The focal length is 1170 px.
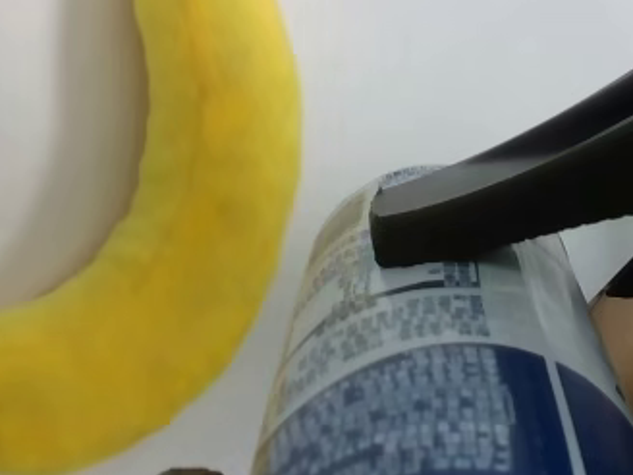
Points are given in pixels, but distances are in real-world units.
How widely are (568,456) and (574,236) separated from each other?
0.389 metres

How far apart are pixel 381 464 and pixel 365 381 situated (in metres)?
0.018

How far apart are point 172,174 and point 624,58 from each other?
0.800 ft

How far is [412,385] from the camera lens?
114 mm

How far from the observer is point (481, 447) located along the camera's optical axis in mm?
102

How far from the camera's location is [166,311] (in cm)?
32.6

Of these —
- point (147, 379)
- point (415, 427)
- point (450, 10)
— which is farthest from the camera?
point (450, 10)

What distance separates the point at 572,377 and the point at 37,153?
24.9 cm

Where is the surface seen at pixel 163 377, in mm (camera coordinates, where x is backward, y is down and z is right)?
(-325, 38, -42)

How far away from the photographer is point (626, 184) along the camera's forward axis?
14.4 centimetres

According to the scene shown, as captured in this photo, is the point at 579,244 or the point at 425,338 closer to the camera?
the point at 425,338

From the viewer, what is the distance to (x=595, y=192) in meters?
0.145

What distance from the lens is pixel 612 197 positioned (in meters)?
0.145

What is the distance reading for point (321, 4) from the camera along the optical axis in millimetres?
402

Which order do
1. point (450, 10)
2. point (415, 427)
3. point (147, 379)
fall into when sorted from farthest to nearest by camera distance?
point (450, 10)
point (147, 379)
point (415, 427)

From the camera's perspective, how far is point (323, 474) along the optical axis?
10.3 centimetres

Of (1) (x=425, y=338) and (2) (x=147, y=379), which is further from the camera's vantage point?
(2) (x=147, y=379)

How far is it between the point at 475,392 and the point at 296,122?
24.3cm

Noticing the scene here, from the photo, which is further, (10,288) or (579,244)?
(579,244)

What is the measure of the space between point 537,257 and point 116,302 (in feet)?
0.604

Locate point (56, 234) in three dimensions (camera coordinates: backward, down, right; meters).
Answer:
(-0.348, -0.001, -0.074)

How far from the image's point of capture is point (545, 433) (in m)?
0.106

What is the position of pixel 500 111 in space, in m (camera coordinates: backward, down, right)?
(-0.456, -0.049, 0.072)
